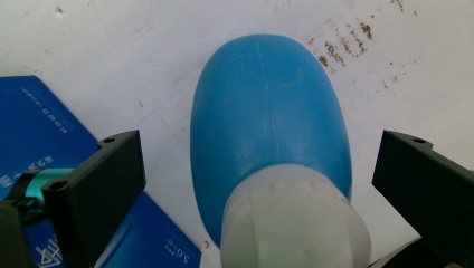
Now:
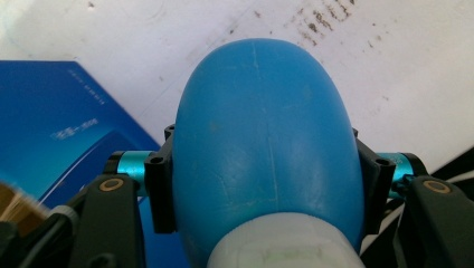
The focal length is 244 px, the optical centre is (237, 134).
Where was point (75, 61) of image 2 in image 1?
[35, 76]
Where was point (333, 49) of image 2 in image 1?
[344, 87]
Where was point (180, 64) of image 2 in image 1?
[165, 89]
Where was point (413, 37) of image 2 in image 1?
[431, 81]
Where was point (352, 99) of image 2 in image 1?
[360, 143]
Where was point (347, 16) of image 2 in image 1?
[362, 51]
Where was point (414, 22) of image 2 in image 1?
[434, 65]
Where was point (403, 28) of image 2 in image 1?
[421, 70]
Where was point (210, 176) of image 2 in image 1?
moved
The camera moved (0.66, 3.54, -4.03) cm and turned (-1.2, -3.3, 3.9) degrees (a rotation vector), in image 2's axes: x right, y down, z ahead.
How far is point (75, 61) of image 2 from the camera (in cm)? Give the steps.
In image 1: (35, 76)
Lens distortion: small
Corrected for the turn = (35, 76) rotated by (1.2, 3.3, -3.9) degrees = (53, 86)
Shift in y = 86 - 61 = 25 px
Pixels from centre = 86 - 134 = -48 px
Depth = (focal length * move down - pixels from centre * move ahead) / shift = (244 * 3.54 - (-48) * (-4.03)) / 25 = (863.76 - 193.44) / 25 = 670.32 / 25 = 26.8 cm
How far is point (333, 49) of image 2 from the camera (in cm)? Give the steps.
In image 1: (344, 87)
Lens distortion: small
Corrected for the turn = (344, 87) rotated by (1.2, 3.3, -3.9) degrees = (358, 72)
Shift in x = 358 - 333 = 25 px
Pixels from centre = 358 - 237 = 121 px
Depth = (focal length * move right - pixels from centre * move ahead) / shift = (244 * 0.66 - 121 * (-4.03)) / 25 = (161.04 - (-487.63)) / 25 = 648.67 / 25 = 25.9 cm
